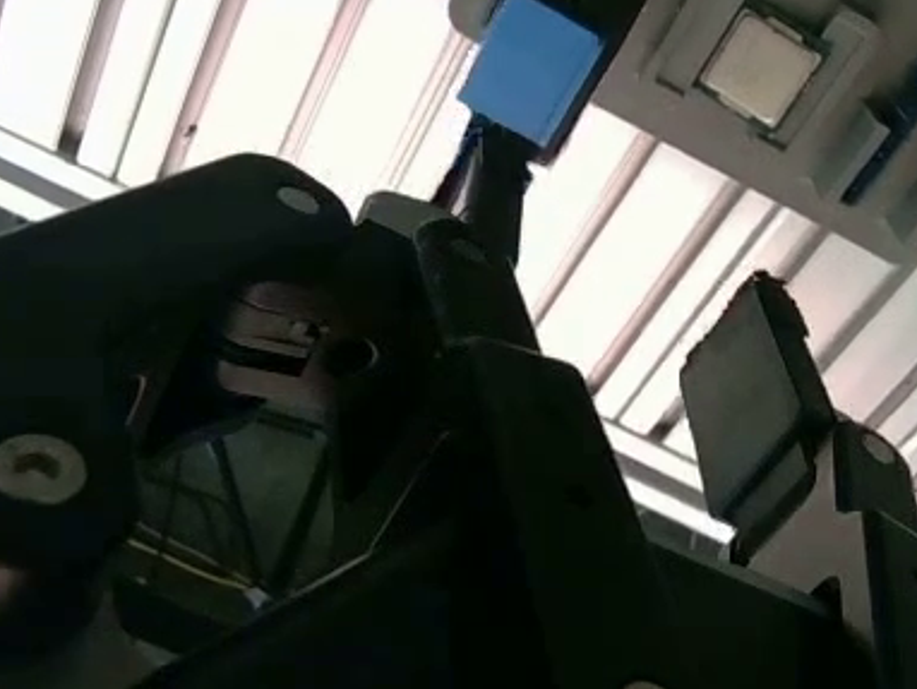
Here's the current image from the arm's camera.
Q1. Quick one: depth of the blue rail in metres? Number only.
A1. 0.193

Q2. Could you tell me whether the blue rail would fit into a gap 0.052m wide?
A2. Yes.

